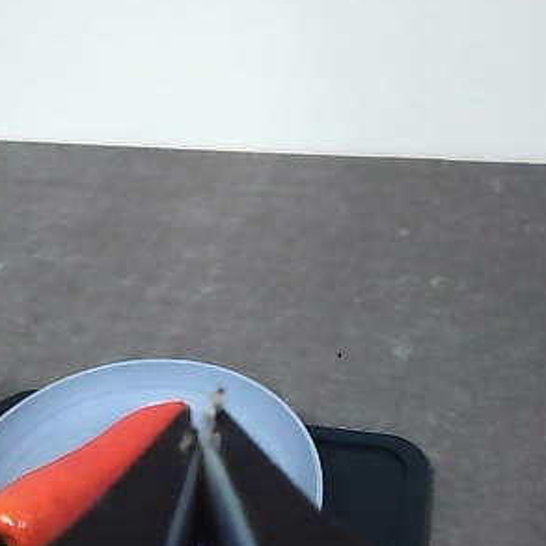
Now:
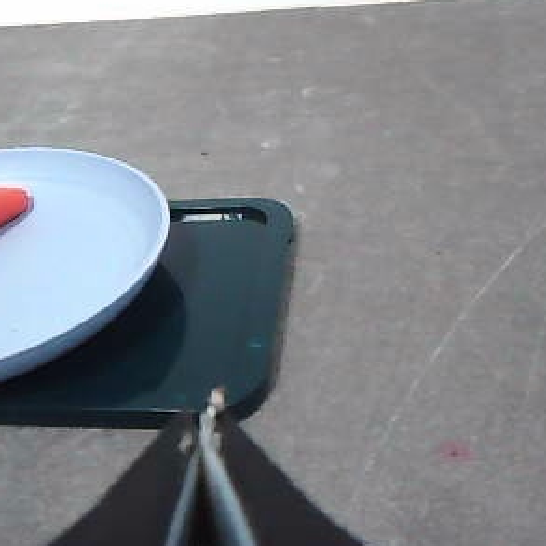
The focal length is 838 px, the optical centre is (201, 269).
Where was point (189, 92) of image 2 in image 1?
[322, 266]
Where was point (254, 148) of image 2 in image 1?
[388, 355]
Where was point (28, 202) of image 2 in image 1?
[188, 415]
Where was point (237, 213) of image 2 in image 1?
[376, 451]
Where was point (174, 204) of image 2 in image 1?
[317, 432]
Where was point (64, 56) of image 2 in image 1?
[202, 199]
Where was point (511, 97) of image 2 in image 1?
out of view
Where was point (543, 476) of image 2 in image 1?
out of view
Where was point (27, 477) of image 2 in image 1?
out of view
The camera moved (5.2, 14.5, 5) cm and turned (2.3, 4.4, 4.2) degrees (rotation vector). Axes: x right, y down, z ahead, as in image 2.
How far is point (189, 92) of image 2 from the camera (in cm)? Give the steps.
In image 1: (322, 266)
Lens distortion: small
Without the rotation = (322, 266) rotated by (-2.3, -4.4, -4.2) degrees = (258, 293)
Parallax in y = 293 - 92 = 201 px
Pixels from centre = 293 - 269 = 24 px
Depth = (focal length · move down - pixels from centre · move ahead) / parallax = (838 · 14.5 - 24 · 5) / 201 = (12151 - 120) / 201 = 12031 / 201 = 59.9 cm
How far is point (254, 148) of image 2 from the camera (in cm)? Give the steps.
In image 1: (388, 355)
Lens distortion: small
Without the rotation = (388, 355) rotated by (-2.3, -4.4, -4.2) degrees = (329, 376)
Parallax in y = 376 - 148 = 228 px
Pixels from centre = 376 - 269 = 107 px
Depth = (focal length · move down - pixels from centre · move ahead) / parallax = (838 · 14.5 - 107 · 5) / 228 = (12151 - 535) / 228 = 11616 / 228 = 50.9 cm
